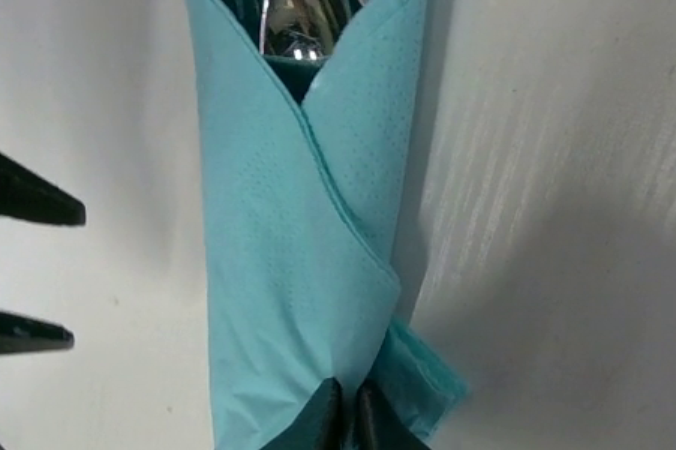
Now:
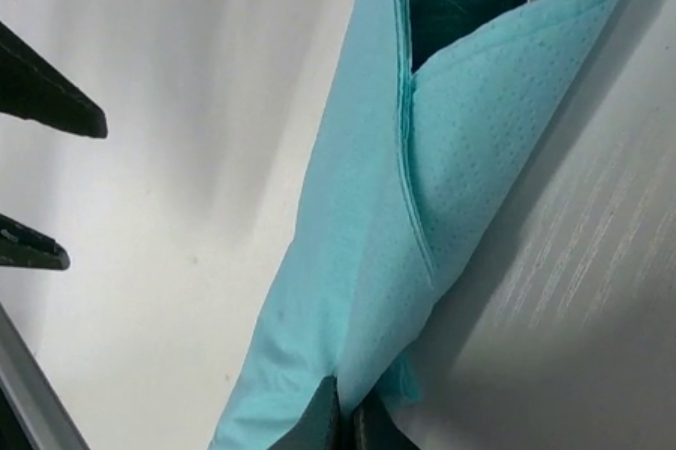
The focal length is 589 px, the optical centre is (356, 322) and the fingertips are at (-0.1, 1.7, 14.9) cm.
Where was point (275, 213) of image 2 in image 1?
[186, 253]
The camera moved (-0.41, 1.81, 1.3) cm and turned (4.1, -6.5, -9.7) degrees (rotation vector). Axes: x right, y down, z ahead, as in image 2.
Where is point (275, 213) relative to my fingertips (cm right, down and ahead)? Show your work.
Match in image 1: (186, 253)
Lens distortion: small
Corrected for the turn = (186, 253) rotated by (-4.1, 6.5, 9.7) degrees = (267, 275)
Parallax in y = 275 - 213 = 62 px
Pixels from centre = 275 - 322 = -47 px
Depth = (focal length * move down - pixels from centre * move ahead) / parallax = (589 * 1.81 - (-47) * 1.3) / 62 = (1066.09 - (-61.1)) / 62 = 1127.19 / 62 = 18.2 cm
Right of the camera = (x - centre x) * depth / focal length = (275 - 356) * 18.2 / 589 = -2.5 cm
Down from the camera = (y - centre y) * depth / focal length = (213 - 322) * 18.2 / 589 = -3.4 cm
From the fingertips = (right, down, depth) - fingertips = (-2.5, -3.4, 18.2) - (-0.1, 1.7, 14.9) = (-2.4, -5.1, 3.3) cm
Between the fingers? no
